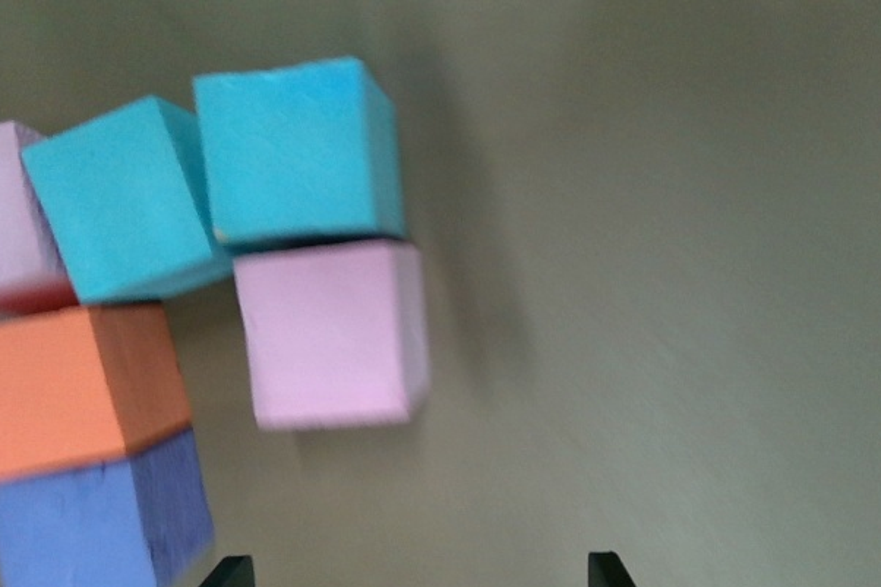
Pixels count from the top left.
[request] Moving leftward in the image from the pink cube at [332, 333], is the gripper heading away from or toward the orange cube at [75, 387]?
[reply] toward
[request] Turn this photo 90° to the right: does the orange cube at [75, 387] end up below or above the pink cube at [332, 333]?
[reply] above
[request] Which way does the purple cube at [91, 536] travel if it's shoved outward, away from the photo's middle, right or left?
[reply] left
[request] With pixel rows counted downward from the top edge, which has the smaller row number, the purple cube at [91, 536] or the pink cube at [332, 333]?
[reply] the pink cube
